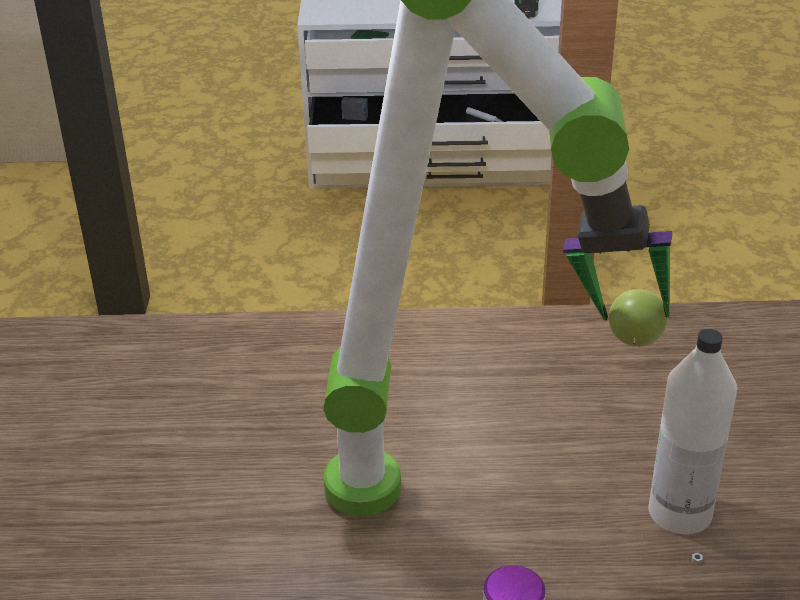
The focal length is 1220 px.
Q: So how far away from us is the surface at [407, 190] in this picture?
A: 141 cm
Q: How far is the surface at [19, 594] from me, looking through this camera?
A: 161 cm
Q: Please give distance of the bottle @ [693, 438] from the surface at [686, 488].
A: 9 cm
Q: What's the z-distance of the surface at [668, 513] from the camera?
A: 166 cm
Q: how far away is the surface at [668, 513] from the surface at [679, 124]
A: 246 cm
Q: Which would the camera see as farther away: the surface at [350, 237] or the surface at [686, 488]?
A: the surface at [350, 237]
Q: does the surface at [633, 126] sit closer to the lens than the bottle @ [693, 438] does
A: no
Q: Along the viewing direction, how far away is the surface at [679, 124]?
A: 391 cm
